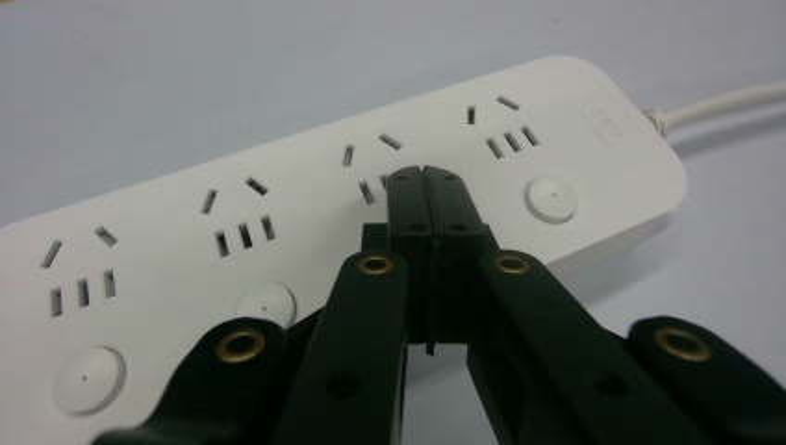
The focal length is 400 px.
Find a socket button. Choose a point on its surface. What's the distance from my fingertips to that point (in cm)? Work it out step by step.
Where the fingertips would meet: at (410, 205), depth ≈ 10.8 cm
Socket button: at (553, 199), depth ≈ 11.8 cm
Forward = object depth - fingertip depth = 11.8 - 10.8 = 1.0 cm
Right of the fingertips ≈ 4.2 cm
Down from the fingertips ≈ -0.2 cm
Distance = sqrt(forward^2 + right^2 + down^2) = sqrt(1.0^2 + 4.2^2 + (-0.2)^2) = 4.3 cm
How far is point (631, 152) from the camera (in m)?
0.128
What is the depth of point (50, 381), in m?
0.093
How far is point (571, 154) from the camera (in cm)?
12.7
